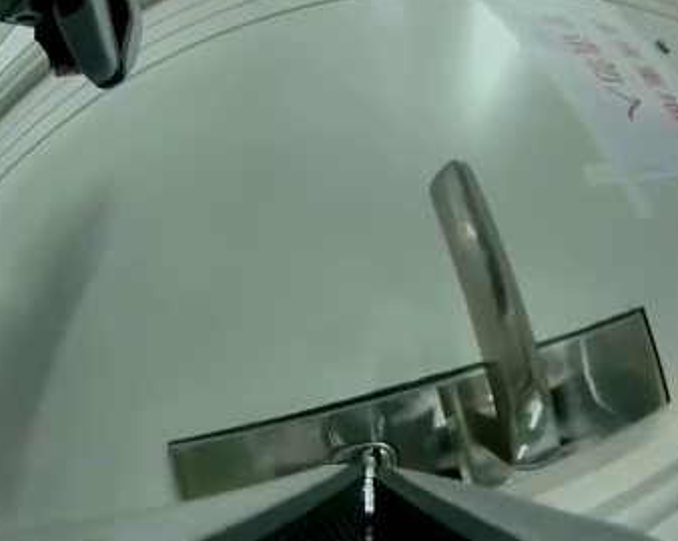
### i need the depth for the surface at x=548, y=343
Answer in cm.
Looks like 14.9 cm.

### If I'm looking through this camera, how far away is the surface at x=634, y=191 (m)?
I'd say 0.171 m.

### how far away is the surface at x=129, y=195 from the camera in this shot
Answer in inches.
Estimated at 10.1 in.

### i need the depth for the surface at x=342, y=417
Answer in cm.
That's 15.2 cm.

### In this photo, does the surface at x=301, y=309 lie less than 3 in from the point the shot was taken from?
No

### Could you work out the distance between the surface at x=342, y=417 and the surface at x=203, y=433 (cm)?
roughly 9.4 cm

